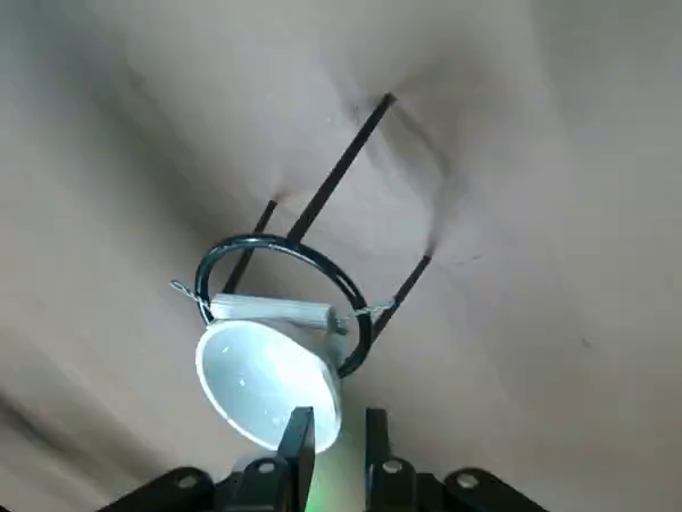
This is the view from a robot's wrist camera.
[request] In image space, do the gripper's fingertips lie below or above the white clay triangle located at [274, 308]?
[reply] The gripper's fingertips appear below the white clay triangle located at [274, 308] in the image.
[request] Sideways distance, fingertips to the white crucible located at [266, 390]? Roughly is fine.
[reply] Should be 33 mm left.
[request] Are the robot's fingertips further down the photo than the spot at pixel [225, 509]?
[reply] No.
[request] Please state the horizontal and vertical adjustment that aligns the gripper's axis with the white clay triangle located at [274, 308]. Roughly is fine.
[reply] The gripper should go 27 mm left and 39 mm up.
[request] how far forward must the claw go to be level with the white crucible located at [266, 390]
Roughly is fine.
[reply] 29 mm along the approach axis.
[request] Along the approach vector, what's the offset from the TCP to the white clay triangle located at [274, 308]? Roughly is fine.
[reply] 22 mm.
